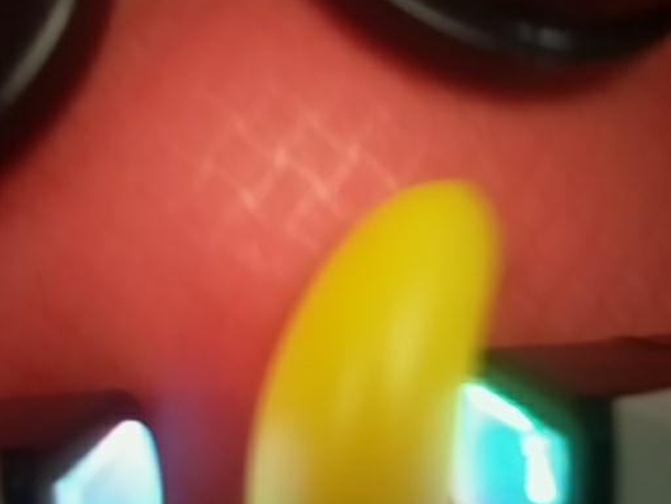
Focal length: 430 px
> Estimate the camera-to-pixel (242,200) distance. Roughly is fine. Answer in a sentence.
Its depth is about 79 mm.
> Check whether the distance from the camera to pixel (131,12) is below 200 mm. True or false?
true
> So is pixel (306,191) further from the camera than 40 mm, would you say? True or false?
true
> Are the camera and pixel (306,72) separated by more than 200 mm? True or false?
false
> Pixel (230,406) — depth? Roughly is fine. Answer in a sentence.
Its depth is about 76 mm.
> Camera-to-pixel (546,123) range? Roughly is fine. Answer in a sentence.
It's roughly 88 mm from the lens.
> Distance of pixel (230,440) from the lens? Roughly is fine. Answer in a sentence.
It's 75 mm away.
